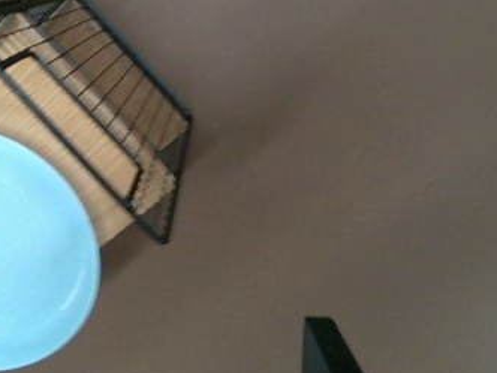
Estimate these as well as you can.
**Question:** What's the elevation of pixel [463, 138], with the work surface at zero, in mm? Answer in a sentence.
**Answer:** It's 0 mm up.

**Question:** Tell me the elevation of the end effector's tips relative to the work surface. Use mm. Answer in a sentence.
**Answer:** The drop is 377 mm.

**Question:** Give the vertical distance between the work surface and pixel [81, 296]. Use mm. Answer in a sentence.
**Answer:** It's 188 mm up.

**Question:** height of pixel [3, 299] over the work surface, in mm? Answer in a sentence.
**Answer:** It's 187 mm up.

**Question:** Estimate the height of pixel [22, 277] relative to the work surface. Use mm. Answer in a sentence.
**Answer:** It's 186 mm up.

